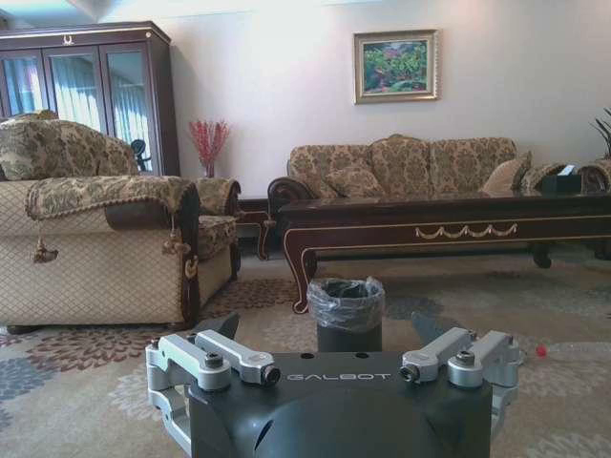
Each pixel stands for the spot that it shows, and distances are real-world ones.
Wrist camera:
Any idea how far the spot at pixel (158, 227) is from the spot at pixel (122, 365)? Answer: approx. 0.53 metres
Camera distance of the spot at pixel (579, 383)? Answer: approx. 1.10 metres
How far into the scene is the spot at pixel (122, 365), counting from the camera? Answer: approx. 1.36 metres
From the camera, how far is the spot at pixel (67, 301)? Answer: approx. 1.63 metres
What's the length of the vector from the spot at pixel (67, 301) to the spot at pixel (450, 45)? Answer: approx. 3.80 metres
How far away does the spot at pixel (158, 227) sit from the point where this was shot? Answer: approx. 1.50 metres
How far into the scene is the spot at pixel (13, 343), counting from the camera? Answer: approx. 1.61 metres
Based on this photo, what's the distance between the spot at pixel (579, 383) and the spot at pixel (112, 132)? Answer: approx. 3.71 metres
